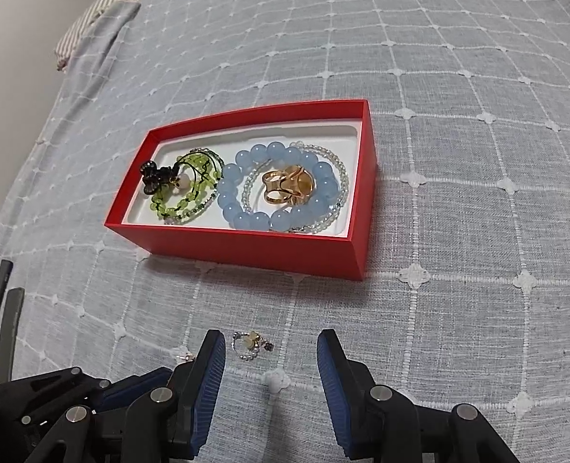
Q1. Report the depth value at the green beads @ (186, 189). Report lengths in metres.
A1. 0.202 m

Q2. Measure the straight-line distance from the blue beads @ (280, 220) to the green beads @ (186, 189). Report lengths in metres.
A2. 0.084 m

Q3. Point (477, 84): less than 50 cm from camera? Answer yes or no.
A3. Yes

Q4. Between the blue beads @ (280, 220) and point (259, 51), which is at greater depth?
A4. Point (259, 51)

